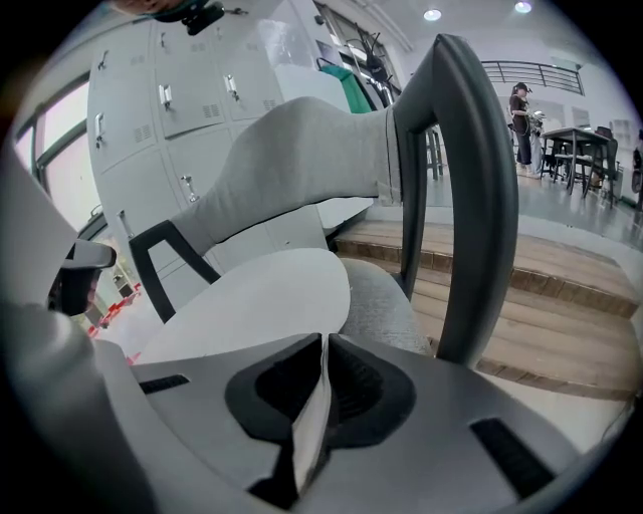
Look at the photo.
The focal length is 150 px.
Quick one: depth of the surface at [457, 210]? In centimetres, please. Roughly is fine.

Around 6 cm.

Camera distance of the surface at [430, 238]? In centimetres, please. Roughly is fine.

That's 71 cm.

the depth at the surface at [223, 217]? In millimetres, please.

Estimated at 352 mm.

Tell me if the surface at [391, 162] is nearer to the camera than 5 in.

nope

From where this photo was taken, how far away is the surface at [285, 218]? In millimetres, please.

It's about 765 mm away.

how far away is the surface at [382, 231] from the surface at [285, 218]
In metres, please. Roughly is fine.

I'd say 0.59 m.

